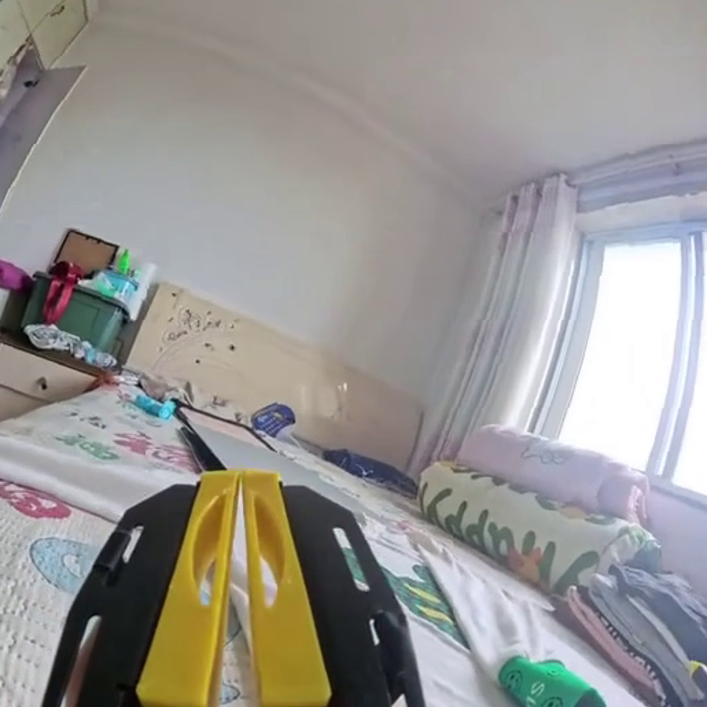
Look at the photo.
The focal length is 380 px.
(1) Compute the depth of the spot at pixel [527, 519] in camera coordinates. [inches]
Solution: Depth: 87.9 in.
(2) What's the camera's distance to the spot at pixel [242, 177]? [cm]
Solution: 427.9 cm, roughly.
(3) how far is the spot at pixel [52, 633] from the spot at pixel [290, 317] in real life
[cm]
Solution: I get 432.4 cm.
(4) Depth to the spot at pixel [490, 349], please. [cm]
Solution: Maybe 449.1 cm.
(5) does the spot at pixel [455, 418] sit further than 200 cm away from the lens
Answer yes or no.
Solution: Yes.
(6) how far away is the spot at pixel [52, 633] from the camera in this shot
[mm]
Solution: Its depth is about 212 mm.
